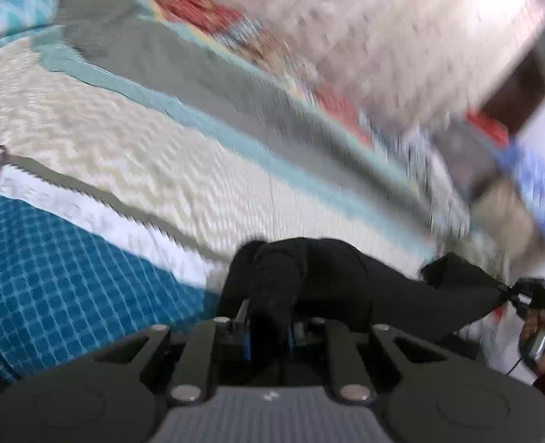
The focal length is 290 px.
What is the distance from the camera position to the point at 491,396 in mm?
44

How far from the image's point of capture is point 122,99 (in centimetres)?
42.3

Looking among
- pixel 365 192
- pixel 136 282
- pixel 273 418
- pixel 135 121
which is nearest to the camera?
pixel 273 418

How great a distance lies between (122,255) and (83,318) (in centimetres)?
7.1

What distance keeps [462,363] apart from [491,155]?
1488 millimetres

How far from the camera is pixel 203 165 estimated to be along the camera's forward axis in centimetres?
41.4

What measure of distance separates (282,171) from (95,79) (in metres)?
0.42

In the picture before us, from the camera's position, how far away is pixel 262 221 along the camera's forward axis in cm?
40.6

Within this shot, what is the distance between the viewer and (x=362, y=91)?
55.62 inches

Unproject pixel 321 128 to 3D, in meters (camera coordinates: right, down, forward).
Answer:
(0.132, -0.255, 0.752)

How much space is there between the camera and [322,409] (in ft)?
0.17

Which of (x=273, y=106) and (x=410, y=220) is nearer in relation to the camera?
(x=273, y=106)

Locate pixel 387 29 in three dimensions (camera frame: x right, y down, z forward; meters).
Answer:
(0.585, -1.000, 1.150)

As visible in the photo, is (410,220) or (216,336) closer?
(216,336)

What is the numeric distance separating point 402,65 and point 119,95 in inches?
56.82

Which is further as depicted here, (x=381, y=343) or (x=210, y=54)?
(x=210, y=54)

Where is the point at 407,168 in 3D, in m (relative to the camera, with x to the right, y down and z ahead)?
(0.618, -0.251, 1.212)

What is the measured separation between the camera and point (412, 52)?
123.1 cm

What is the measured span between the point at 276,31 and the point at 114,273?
1.35 metres

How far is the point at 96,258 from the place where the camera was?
0.656 ft

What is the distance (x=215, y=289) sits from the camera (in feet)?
0.87

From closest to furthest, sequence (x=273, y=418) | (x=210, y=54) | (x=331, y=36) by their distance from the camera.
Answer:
(x=273, y=418)
(x=210, y=54)
(x=331, y=36)

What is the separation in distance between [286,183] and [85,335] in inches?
17.82
